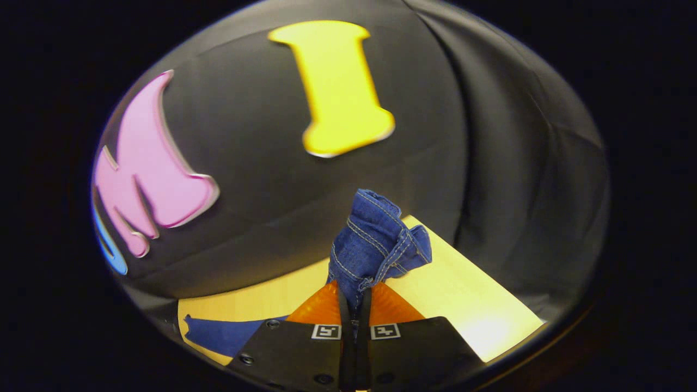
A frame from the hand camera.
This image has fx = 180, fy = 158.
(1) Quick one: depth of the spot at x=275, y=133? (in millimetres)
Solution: 189 millimetres.
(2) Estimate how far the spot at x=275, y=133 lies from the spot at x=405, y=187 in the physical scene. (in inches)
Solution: 10.5 inches.
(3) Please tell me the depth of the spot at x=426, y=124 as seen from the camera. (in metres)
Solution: 0.287 metres.
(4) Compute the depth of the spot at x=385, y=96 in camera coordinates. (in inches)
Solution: 8.8 inches.
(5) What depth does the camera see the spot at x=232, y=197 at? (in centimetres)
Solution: 20.4 centimetres.
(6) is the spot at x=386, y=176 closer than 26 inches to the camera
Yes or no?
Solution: Yes.
